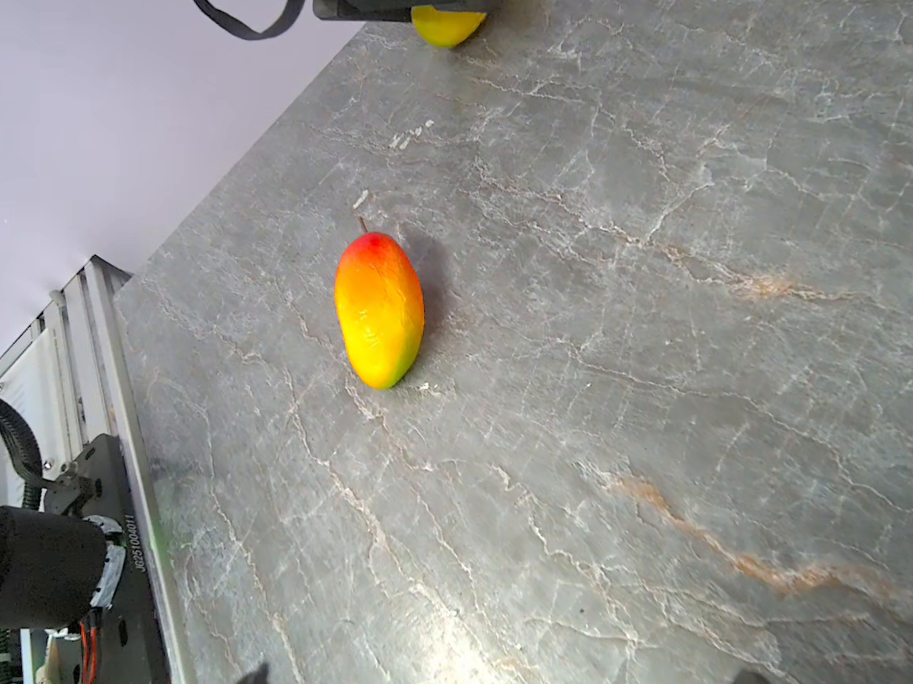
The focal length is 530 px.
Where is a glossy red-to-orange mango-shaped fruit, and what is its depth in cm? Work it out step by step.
Location: (379, 294)
Endpoints: (368, 234), (393, 385)
Apparent span = sqrt((393 - 368)^2 + (385 - 234)^2) = 153 px
Actual span ≈ 8.0 cm
Depth = focal length * actual span / apparent span = 530 * 8.0 / 153 = 27.7 cm
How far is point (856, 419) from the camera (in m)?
0.199
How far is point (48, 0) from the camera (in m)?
0.401
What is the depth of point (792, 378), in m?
0.213
